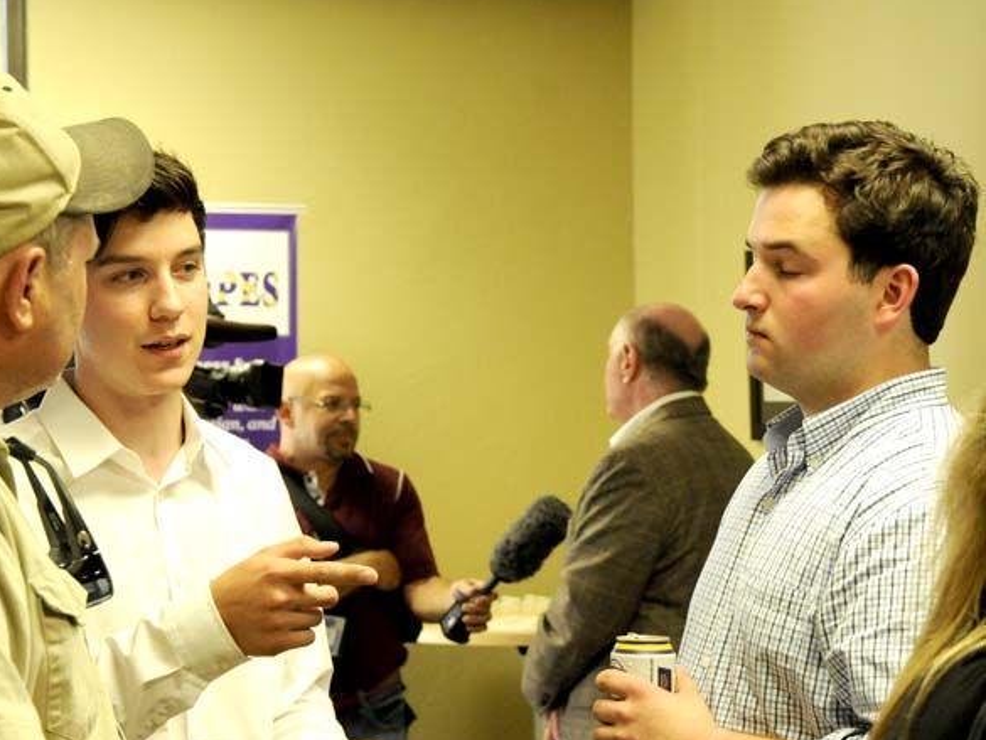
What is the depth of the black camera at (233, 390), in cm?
277.0
